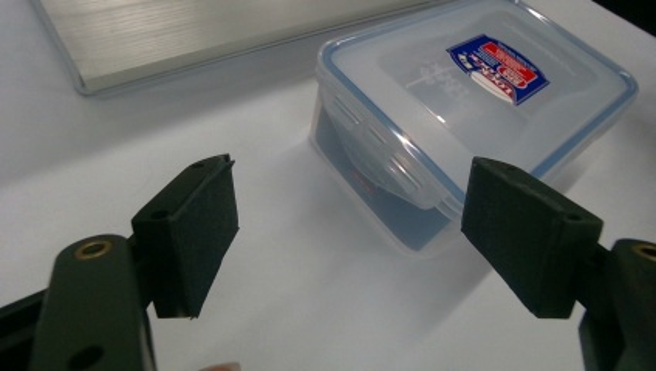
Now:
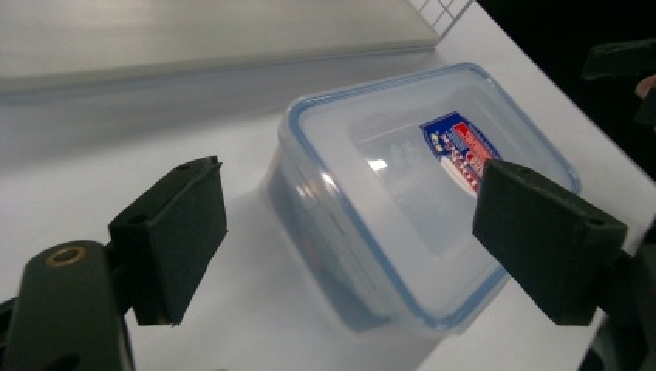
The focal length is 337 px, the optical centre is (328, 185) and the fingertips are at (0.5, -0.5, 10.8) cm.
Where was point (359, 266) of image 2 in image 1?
[403, 168]
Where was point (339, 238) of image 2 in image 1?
[381, 148]
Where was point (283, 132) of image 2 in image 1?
[319, 69]
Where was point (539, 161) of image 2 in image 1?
[582, 67]
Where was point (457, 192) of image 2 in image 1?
[491, 99]
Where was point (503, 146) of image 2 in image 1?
[539, 57]
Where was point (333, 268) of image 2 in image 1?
[382, 182]
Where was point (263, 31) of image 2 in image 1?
[291, 8]
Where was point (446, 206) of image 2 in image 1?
[482, 112]
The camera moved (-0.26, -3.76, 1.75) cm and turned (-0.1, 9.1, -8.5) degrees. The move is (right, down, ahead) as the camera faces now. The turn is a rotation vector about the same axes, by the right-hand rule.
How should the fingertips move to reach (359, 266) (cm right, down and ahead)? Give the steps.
Match in image 1: (403, 168)
Lens distortion: small
With the camera's turn undone = (403, 168) rotated by (0.1, -9.1, 8.5) degrees = (350, 175)
Parallax in y = 175 − 266 = -91 px
Pixels from centre = 175 − 185 = -10 px
Depth = (focal length × move down − pixels from centre × move ahead) ÷ parallax = (337 × (-3.76) − (-10) × 1.75) ÷ (-91) = (-1267.12 − (-17.5)) ÷ (-91) = -1249.62 ÷ (-91) = 13.7 cm
Right of the camera = (x − centre x) × depth ÷ focal length = (359 − 328) × 13.7 ÷ 337 = 1.3 cm
Down from the camera = (y − centre y) × depth ÷ focal length = (266 − 185) × 13.7 ÷ 337 = 3.3 cm
From the fingertips = (right, down, depth) − fingertips = (1.3, 3.3, 13.7) − (0.5, -0.5, 10.8) = (0.8, 3.8, 2.9) cm
Between the fingers? no
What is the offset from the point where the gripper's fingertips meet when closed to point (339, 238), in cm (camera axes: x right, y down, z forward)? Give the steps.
Match in image 1: (381, 148)
Lens distortion: small
With the camera's turn undone = (381, 148) rotated by (0.1, -9.1, 8.5) degrees = (332, 152)
Parallax in y = 152 − 238 = -86 px
Pixels from centre = 152 − 185 = -33 px
Depth = (focal length × move down − pixels from centre × move ahead) ÷ parallax = (337 × (-3.76) − (-33) × 1.75) ÷ (-86) = (-1267.12 − (-57.75)) ÷ (-86) = -1209.37 ÷ (-86) = 14.1 cm
Right of the camera = (x − centre x) × depth ÷ focal length = (339 − 328) × 14.1 ÷ 337 = 0.5 cm
Down from the camera = (y − centre y) × depth ÷ focal length = (238 − 185) × 14.1 ÷ 337 = 2.2 cm
From the fingertips = (right, down, depth) − fingertips = (0.5, 2.2, 14.1) − (0.5, -0.5, 10.8) = (0.0, 2.7, 3.3) cm
Between the fingers? no
